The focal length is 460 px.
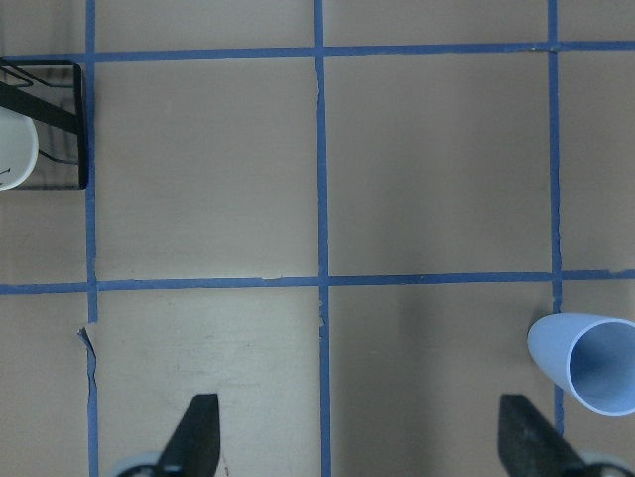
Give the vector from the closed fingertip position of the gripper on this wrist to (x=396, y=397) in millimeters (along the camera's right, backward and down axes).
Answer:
(65, -315, 106)

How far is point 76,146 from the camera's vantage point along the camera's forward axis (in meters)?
0.47

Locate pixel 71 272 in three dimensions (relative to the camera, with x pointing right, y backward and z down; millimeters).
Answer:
(-260, -477, 36)

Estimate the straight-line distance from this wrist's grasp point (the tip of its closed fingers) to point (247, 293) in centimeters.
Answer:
32.9

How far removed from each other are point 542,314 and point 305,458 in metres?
0.29

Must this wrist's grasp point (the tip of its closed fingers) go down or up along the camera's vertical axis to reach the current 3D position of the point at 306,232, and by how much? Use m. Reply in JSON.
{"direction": "up", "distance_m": 0.064}

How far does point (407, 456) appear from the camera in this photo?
1.557 feet

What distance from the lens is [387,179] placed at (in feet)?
1.57

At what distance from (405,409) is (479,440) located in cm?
8.4

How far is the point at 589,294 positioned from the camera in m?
0.48

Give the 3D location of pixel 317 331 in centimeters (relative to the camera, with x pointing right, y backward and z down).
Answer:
(-0.5, -47.6, 9.7)

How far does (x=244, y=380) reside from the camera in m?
0.48

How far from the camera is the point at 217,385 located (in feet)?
1.56

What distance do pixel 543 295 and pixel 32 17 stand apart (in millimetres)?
609

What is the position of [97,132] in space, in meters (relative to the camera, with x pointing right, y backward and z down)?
(-0.234, -0.478, -0.110)

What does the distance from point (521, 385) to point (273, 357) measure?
25.9 cm

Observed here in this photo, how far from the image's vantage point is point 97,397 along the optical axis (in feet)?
1.56

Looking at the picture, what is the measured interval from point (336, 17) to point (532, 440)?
45.7 cm

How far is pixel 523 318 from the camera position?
0.48 metres

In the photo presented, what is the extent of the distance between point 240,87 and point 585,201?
0.38m

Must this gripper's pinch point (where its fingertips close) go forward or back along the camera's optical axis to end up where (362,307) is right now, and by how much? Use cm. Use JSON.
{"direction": "forward", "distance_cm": 31.6}

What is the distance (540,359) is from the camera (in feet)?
1.44
